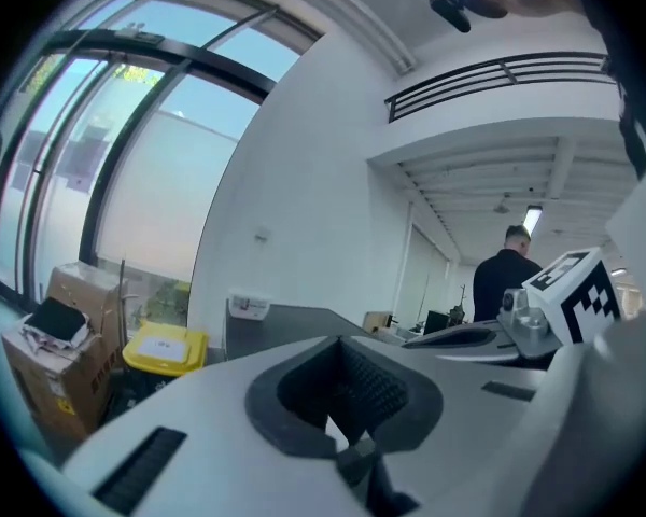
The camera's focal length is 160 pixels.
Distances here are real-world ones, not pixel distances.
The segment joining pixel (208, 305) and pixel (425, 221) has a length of 3.3 m.
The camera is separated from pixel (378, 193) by 1.7 m.
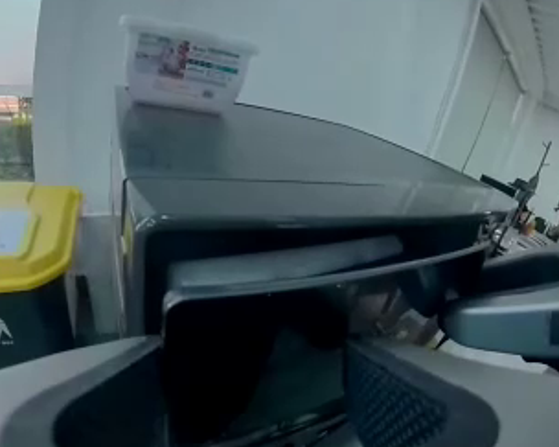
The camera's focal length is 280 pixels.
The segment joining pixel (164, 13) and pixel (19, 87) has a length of 0.6 m.
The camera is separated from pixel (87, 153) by 0.7 m.
